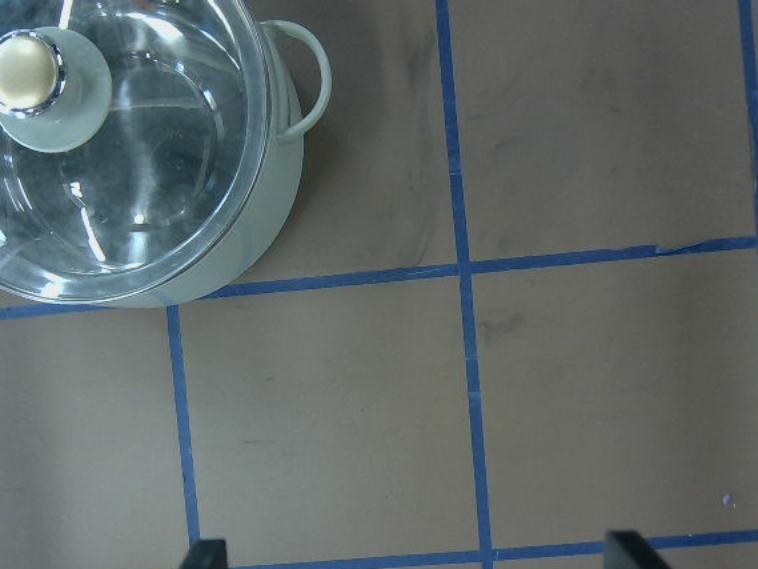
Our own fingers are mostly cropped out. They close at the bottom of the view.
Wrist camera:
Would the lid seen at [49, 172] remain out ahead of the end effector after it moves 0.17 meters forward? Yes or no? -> yes
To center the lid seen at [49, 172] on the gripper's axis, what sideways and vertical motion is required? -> left by 0.241 meters, up by 0.138 meters
